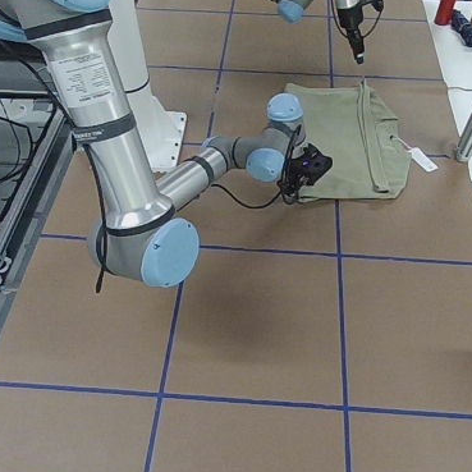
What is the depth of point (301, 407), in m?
1.006
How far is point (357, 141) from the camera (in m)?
1.481
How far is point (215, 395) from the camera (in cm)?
102.1
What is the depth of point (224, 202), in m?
1.343
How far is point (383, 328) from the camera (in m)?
1.116
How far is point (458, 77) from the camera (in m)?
1.864
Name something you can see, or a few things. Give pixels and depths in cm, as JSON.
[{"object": "dark folded umbrella", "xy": [459, 22], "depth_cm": 203.5}]
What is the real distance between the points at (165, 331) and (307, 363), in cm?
33.8
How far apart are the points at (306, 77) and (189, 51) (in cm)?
45.6
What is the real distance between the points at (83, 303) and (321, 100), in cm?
101.0
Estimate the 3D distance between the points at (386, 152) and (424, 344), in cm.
64.2
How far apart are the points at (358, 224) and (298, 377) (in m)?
0.480
